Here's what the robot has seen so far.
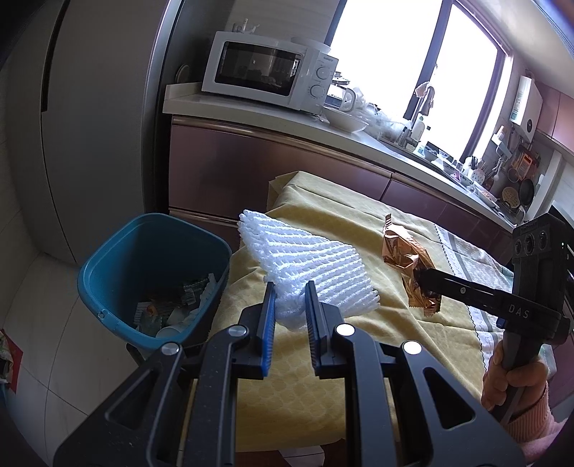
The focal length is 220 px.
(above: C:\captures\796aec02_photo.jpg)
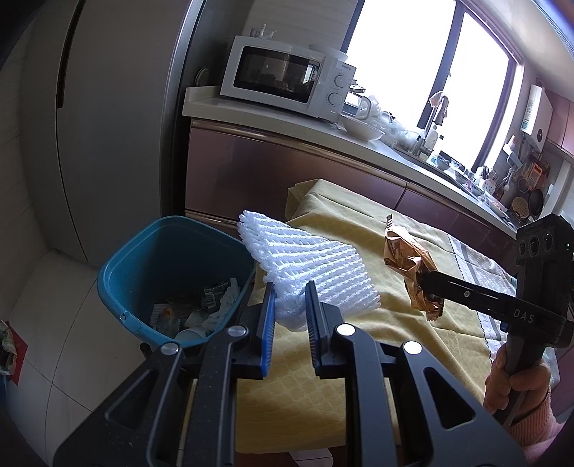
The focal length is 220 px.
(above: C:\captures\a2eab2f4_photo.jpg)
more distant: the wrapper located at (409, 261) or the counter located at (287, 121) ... the counter
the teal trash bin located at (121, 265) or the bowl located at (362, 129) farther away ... the bowl
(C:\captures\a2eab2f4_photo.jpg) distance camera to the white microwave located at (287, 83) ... 0.637m
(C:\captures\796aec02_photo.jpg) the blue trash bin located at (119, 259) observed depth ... 0.268m
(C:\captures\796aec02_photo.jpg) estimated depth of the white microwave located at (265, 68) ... 0.597m
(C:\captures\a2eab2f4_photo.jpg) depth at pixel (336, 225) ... 0.331m
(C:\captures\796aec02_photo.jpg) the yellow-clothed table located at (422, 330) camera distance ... 0.211m
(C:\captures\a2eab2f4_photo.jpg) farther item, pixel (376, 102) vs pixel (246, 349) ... pixel (376, 102)
